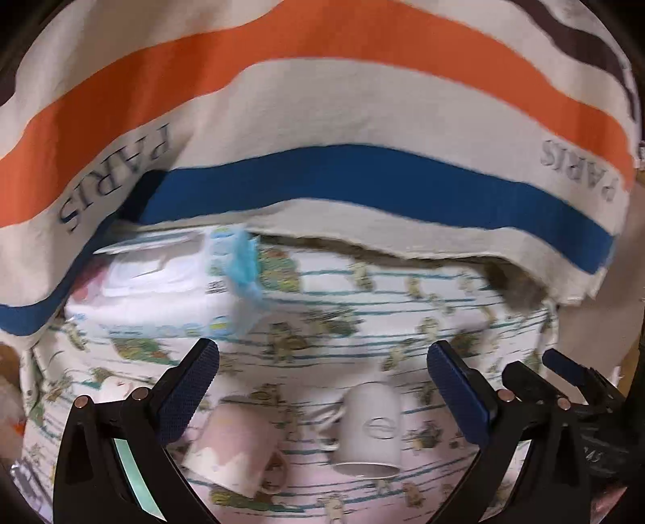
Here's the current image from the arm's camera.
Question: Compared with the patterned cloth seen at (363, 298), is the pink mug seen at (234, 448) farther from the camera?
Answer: no

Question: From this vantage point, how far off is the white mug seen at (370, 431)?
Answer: 221 millimeters

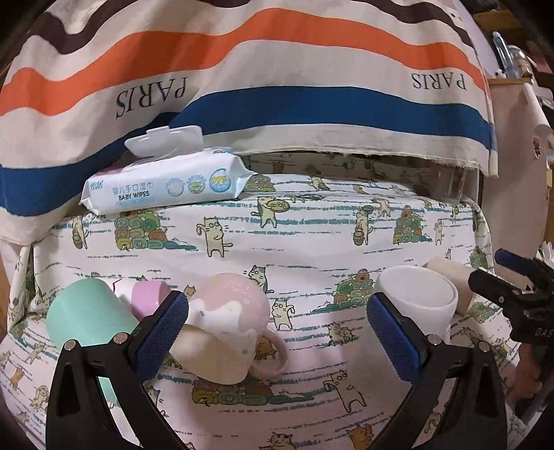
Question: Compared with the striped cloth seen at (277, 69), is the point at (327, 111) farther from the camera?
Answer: yes

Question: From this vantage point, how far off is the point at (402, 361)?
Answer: 63 millimeters

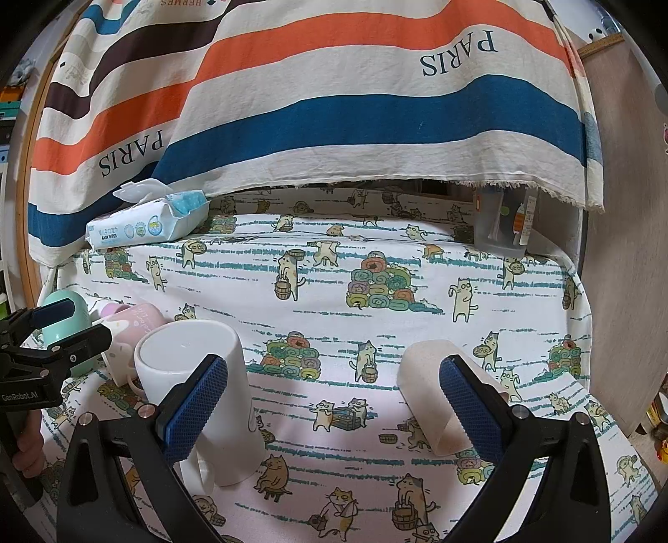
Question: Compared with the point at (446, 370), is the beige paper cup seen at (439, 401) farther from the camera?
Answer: yes

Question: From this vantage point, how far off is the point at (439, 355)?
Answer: 222 millimeters

